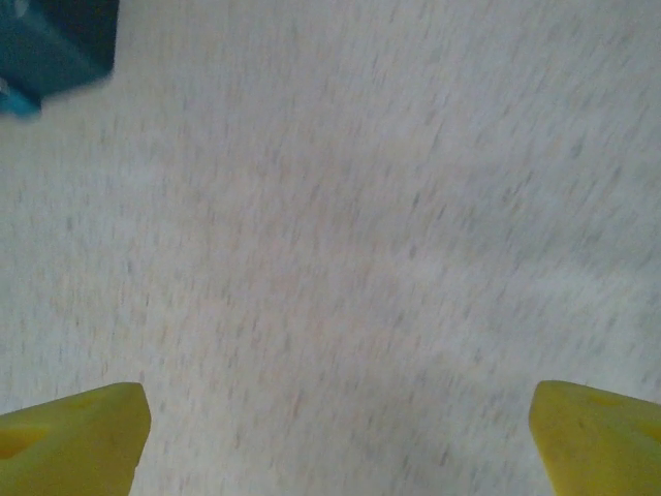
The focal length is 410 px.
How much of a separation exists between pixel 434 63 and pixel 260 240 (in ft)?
0.509

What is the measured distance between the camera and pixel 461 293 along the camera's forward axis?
21.1 centimetres

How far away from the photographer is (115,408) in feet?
0.271

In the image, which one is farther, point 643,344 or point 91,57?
point 91,57

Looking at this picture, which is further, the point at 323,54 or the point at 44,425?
the point at 323,54

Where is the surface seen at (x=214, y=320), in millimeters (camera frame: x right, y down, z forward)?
(-72, 42, 246)

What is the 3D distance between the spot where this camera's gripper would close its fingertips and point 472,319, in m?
0.133

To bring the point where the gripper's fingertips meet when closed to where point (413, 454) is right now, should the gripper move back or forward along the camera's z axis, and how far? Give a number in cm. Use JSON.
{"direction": "forward", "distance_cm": 10.4}

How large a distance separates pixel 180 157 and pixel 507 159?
0.711 feet

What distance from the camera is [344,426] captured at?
0.209 meters

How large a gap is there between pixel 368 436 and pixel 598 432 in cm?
15.0

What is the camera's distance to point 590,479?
0.074 metres

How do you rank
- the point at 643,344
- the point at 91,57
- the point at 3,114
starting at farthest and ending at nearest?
the point at 3,114, the point at 91,57, the point at 643,344

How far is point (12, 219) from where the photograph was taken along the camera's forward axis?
319mm

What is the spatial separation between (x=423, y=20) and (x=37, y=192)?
0.318 meters

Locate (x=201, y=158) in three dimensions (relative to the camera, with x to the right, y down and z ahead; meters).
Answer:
(-0.091, -0.065, 0.282)

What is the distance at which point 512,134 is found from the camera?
0.741 ft

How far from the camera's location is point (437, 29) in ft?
0.847

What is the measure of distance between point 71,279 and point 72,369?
0.207 ft

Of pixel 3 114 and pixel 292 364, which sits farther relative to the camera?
pixel 3 114

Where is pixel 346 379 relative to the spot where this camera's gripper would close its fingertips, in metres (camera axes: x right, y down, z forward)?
(0.006, 0.033, 0.122)

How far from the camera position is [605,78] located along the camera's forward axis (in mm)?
220

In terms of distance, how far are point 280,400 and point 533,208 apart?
17.1 centimetres

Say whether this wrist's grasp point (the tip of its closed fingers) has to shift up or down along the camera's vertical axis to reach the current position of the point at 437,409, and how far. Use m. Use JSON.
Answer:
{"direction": "down", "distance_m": 0.043}

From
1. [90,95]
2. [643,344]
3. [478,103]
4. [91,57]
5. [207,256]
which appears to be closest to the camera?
[643,344]

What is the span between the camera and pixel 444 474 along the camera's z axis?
19.1 centimetres

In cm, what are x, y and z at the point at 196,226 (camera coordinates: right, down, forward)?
(-9.0, -1.7, 26.8)
